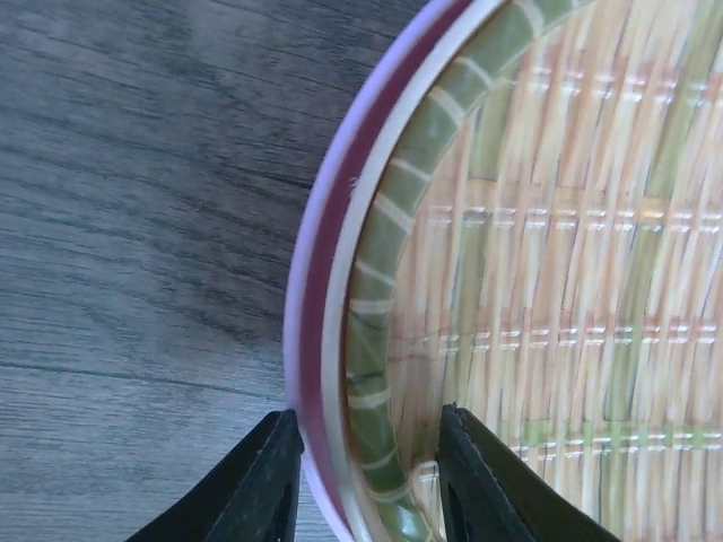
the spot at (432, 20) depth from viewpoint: 8.8 cm
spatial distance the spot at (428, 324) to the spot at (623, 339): 6.0 cm
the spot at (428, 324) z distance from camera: 11.2 cm
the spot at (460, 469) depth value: 7.8 cm
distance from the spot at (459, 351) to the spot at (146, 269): 8.1 cm
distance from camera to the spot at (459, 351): 11.5 cm
